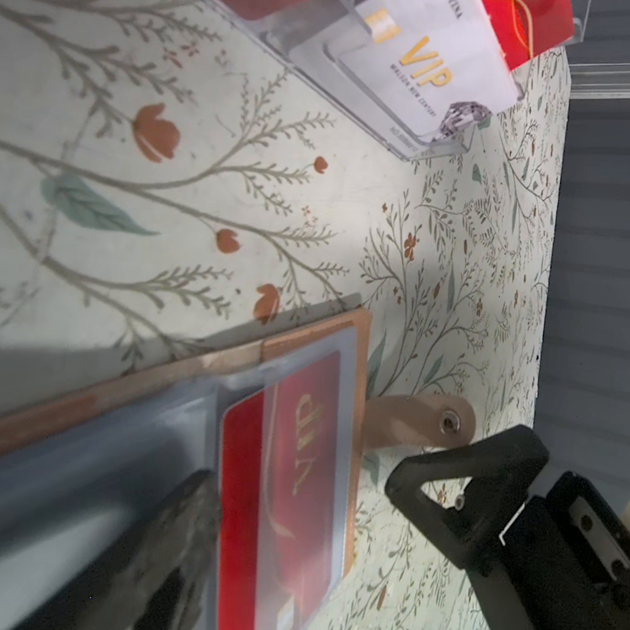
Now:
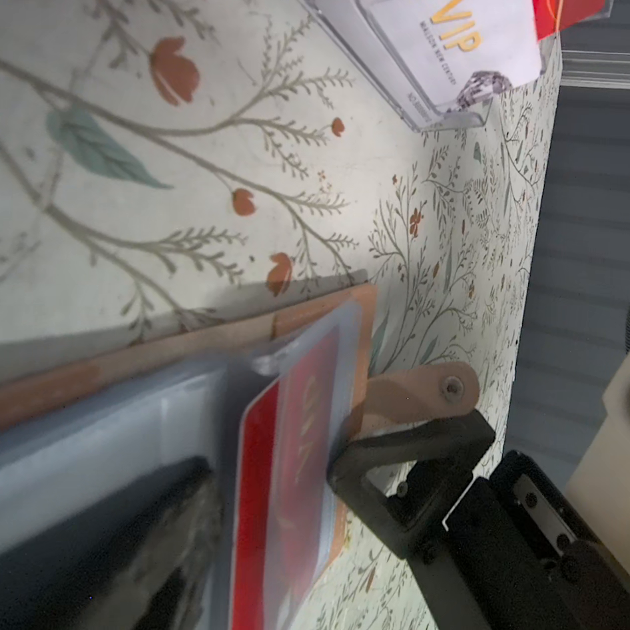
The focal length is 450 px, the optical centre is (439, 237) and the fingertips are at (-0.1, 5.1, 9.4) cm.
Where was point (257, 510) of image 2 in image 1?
[245, 519]
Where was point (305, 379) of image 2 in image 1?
[295, 399]
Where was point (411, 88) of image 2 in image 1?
[393, 123]
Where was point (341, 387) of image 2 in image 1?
[344, 407]
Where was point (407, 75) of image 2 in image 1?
[387, 112]
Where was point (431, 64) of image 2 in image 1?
[408, 100]
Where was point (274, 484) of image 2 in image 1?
[264, 495]
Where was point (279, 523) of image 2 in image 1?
[275, 532]
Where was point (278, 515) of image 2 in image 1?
[273, 524]
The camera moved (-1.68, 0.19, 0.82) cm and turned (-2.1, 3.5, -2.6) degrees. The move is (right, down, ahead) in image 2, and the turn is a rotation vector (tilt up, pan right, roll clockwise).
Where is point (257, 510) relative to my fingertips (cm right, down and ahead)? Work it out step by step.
In image 1: (245, 519)
Lens distortion: small
With the camera's turn undone = (245, 519) rotated by (2.1, -3.5, 2.6) degrees = (204, 495)
Shift in x = 204 - 257 = -53 px
Pixels from centre = 204 - 439 = -235 px
Depth = (focal length × move right - pixels from centre × move ahead) / shift = (450 × (-1.68) - (-235) × 0.82) / (-53) = (-756 - (-192.7)) / (-53) = -563.3 / (-53) = 10.6 cm
Right of the camera ≈ -4.3 cm
Down from the camera ≈ 6.0 cm
From the fingertips = (right, down, depth) - fingertips = (-4.3, 6.0, 10.6) - (-0.1, 5.1, 9.4) = (-4.2, 0.9, 1.2) cm
Between the fingers? maybe
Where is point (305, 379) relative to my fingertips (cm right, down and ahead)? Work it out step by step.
In image 1: (295, 399)
Lens distortion: small
With the camera's turn undone = (295, 399) rotated by (2.1, -3.5, 2.6) degrees = (259, 377)
Shift in x = 259 - 305 = -46 px
Pixels from centre = 259 - 439 = -180 px
Depth = (focal length × move right - pixels from centre × move ahead) / shift = (450 × (-1.68) - (-180) × 0.82) / (-46) = (-756 - (-147.6)) / (-46) = -608.4 / (-46) = 13.2 cm
Right of the camera ≈ -3.9 cm
Down from the camera ≈ 3.9 cm
From the fingertips = (right, down, depth) - fingertips = (-3.9, 3.9, 13.2) - (-0.1, 5.1, 9.4) = (-3.8, -1.2, 3.8) cm
Between the fingers? no
